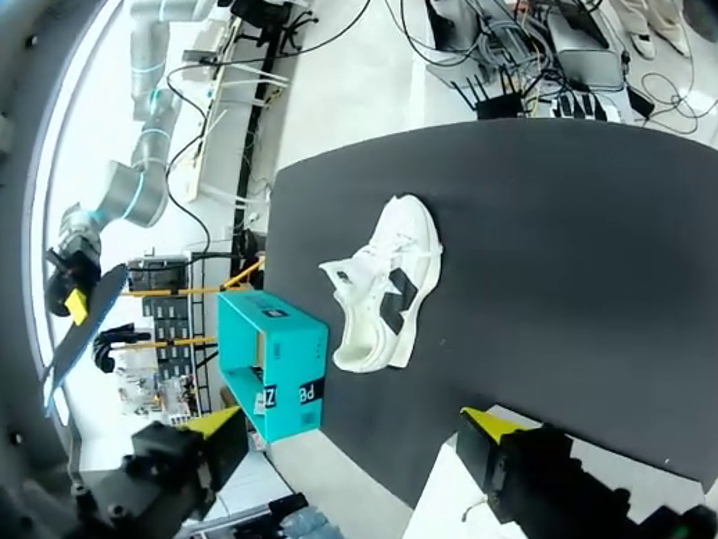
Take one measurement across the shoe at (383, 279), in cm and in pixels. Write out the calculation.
True size ≈ 23.3 cm
Edge pixels: (376, 226), (396, 366)
Size in pixels = √((396 − 376)² + (366 − 226)²) = 141 px
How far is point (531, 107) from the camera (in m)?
0.72
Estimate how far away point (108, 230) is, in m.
2.19
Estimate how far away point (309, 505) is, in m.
2.52
